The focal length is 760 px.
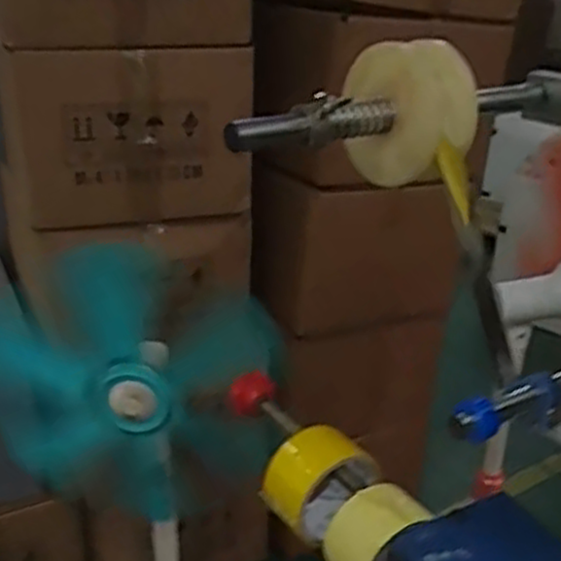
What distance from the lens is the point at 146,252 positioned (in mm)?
1186

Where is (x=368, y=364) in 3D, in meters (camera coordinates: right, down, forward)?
(0.163, 0.157, 1.433)

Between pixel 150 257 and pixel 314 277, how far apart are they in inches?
11.33

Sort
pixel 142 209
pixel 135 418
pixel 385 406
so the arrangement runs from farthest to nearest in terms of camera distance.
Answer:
pixel 385 406 → pixel 142 209 → pixel 135 418

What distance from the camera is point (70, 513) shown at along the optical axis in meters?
1.249

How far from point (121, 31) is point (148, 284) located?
1.235 feet

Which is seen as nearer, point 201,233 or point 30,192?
point 201,233

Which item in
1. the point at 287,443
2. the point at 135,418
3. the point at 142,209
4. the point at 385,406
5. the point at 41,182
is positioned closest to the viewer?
the point at 287,443

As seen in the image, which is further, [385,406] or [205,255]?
[385,406]

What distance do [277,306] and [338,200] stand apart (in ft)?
0.680

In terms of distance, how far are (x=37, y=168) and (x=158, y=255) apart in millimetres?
323

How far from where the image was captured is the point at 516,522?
500mm

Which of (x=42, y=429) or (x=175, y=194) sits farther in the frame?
(x=175, y=194)

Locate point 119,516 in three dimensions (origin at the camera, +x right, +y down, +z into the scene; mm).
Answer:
(-278, 406, 1280)

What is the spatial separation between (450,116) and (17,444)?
33.31 inches

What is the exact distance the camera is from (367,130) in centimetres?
43.9

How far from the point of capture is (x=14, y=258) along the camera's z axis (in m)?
1.248

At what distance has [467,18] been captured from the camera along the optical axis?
1.247 m

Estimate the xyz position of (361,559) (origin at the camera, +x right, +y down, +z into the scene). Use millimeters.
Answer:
(60, 206, 554)

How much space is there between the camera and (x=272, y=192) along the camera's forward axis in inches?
48.11

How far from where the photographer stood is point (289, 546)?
1.598 m

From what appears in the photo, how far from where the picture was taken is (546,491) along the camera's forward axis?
1783 millimetres

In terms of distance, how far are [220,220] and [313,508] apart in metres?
0.628
